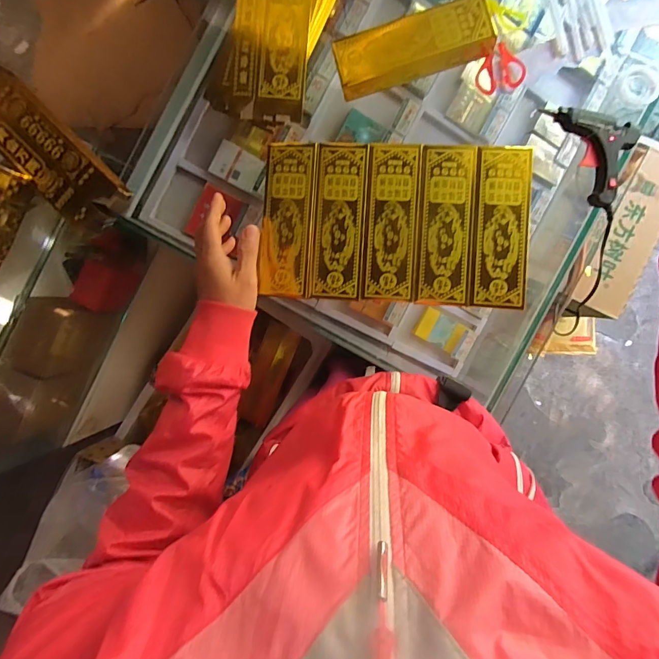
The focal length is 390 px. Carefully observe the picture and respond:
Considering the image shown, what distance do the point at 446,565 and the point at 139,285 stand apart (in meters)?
0.818

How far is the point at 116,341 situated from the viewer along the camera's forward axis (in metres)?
0.871

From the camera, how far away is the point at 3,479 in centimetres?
190.8

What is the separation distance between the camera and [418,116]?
58.6 centimetres

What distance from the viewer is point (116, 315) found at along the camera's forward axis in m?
0.836

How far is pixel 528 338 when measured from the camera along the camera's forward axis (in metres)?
0.493

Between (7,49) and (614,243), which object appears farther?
(7,49)

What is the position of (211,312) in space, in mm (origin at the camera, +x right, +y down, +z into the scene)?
(-118, -21, 399)

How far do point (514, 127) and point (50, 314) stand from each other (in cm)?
87.4

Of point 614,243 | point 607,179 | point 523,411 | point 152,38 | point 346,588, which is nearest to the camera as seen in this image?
point 346,588

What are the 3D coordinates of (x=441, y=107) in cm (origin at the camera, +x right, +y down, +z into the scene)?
(18.7, -37.0, 59.6)

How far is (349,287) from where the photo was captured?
47.9 centimetres

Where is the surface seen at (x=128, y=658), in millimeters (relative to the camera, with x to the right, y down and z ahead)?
(-90, 147, 200)

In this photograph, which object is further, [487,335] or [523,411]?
[523,411]

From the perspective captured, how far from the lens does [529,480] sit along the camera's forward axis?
0.368 m

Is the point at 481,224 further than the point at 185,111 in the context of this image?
No

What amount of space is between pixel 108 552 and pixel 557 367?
1304 millimetres

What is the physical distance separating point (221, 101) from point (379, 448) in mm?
476

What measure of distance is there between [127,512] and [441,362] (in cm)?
50.8

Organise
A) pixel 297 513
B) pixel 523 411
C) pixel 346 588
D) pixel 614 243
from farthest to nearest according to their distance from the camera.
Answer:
pixel 523 411
pixel 614 243
pixel 297 513
pixel 346 588

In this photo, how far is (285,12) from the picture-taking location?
46.0cm

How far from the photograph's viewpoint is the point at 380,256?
18.52 inches

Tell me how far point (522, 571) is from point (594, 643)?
0.037 metres
